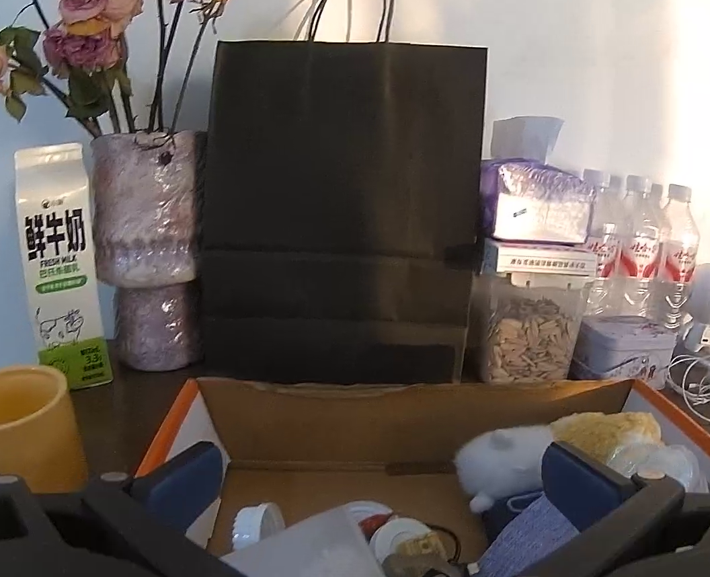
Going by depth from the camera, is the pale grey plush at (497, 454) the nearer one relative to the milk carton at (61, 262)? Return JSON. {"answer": true}
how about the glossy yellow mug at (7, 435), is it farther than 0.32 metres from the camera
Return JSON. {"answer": false}
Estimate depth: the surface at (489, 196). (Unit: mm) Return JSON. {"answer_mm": 433}
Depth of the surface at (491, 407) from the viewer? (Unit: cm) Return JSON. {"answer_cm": 33.2}
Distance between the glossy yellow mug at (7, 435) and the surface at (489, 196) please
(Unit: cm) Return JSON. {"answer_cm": 41.5}
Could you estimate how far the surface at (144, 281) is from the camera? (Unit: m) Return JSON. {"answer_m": 0.453}
